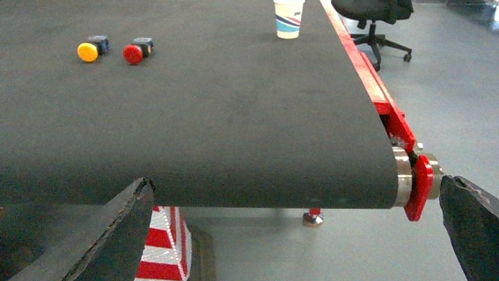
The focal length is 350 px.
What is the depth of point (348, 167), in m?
0.483
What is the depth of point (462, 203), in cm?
9.0
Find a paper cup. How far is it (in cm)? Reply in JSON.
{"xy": [289, 7], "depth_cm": 84.1}
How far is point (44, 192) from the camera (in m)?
0.475
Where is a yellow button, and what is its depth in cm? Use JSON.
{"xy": [87, 52], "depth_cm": 72.8}
